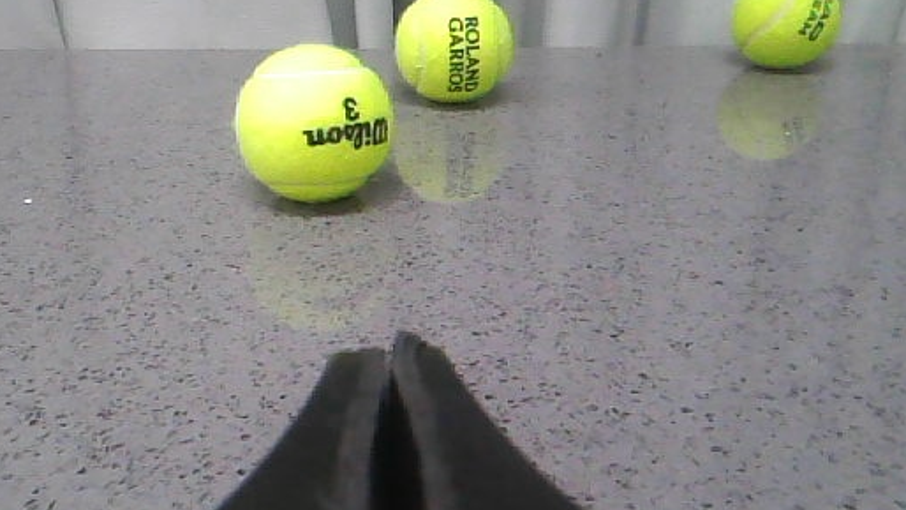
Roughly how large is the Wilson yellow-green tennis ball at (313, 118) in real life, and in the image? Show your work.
Real span ~ 6.7 cm
Opposite edges: (313, 45), (313, 202)
Span in pixels = 202 - 45 = 157 px
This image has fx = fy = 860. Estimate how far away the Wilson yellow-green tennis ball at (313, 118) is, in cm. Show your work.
Distance from the camera = focal length * real span / span in pixels = 860 * 6.7 / 157 = 36.7 cm
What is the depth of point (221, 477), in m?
0.225
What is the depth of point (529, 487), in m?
0.081
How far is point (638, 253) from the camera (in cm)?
33.7
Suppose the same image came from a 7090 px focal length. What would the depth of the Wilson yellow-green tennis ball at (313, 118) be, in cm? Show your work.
Distance from the camera = focal length * real span / span in pixels = 7090 * 6.7 / 157 = 302.6 cm
